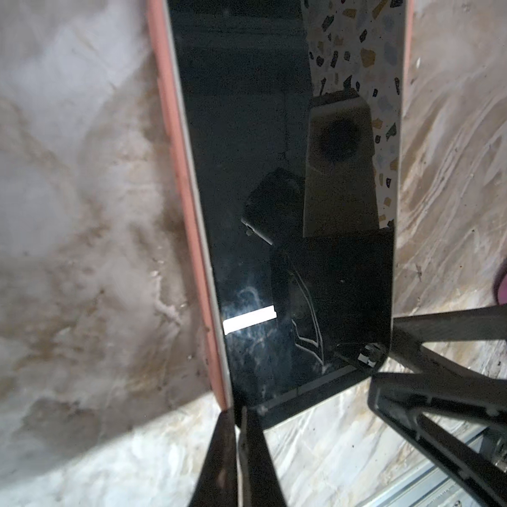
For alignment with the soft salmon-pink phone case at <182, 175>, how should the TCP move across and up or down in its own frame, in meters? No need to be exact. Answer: left by 0.01, then up by 0.07
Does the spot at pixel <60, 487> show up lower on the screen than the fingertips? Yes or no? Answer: yes
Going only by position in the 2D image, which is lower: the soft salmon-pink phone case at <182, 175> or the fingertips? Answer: the fingertips
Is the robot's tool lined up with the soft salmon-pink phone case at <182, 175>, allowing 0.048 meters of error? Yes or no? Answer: no
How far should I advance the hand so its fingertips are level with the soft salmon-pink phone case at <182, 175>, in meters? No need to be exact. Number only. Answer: 0.02
